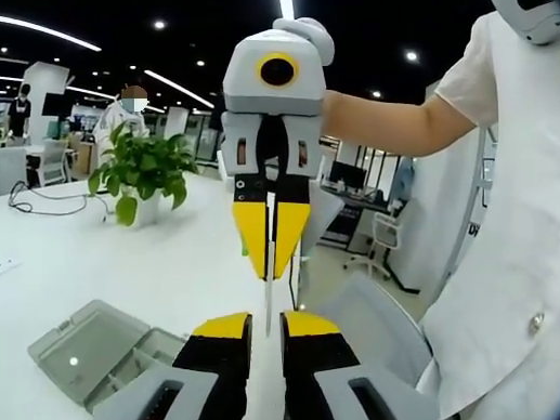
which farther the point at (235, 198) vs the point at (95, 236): point at (95, 236)
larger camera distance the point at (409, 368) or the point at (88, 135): point at (88, 135)
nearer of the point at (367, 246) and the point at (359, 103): point at (359, 103)
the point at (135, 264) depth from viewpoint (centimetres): 42
